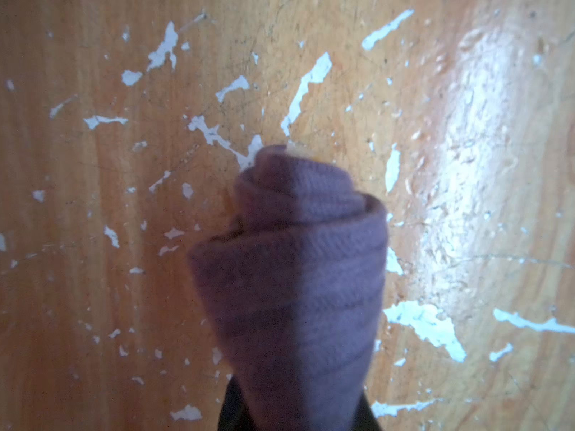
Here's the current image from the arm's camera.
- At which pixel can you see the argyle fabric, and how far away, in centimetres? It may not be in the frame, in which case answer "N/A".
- N/A
